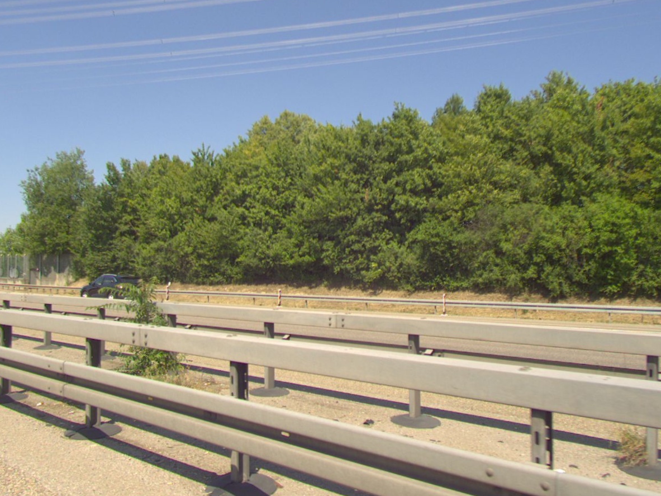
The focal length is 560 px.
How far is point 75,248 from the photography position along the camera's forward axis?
54317mm

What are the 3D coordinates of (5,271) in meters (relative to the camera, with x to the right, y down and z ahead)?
(-34.87, 2.46, 57.51)

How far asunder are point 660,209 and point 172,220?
34.0 metres

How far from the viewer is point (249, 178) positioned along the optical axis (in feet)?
147

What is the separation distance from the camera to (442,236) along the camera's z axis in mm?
33306

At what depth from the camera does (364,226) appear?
36.0 m

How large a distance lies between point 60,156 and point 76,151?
1.71m

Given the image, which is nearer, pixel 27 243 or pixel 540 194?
pixel 540 194

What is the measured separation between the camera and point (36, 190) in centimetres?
5541

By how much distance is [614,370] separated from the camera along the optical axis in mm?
9784

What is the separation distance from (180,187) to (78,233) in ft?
37.3

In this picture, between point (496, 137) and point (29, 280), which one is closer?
point (496, 137)

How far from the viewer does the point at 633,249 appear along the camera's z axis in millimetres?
29144

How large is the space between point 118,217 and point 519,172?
34.7 meters

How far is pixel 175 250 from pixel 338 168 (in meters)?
15.3

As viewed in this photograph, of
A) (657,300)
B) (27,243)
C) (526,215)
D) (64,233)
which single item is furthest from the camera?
(27,243)

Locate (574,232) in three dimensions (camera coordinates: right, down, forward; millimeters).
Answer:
(12739, -776, 30289)

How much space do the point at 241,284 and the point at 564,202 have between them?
2288 centimetres

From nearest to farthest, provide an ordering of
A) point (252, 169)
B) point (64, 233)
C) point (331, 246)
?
1. point (331, 246)
2. point (252, 169)
3. point (64, 233)

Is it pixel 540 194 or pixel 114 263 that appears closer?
pixel 540 194

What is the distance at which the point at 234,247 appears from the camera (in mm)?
42094

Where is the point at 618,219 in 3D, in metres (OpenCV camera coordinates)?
(14.28, -1.37, 28.90)

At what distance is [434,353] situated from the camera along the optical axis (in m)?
11.4
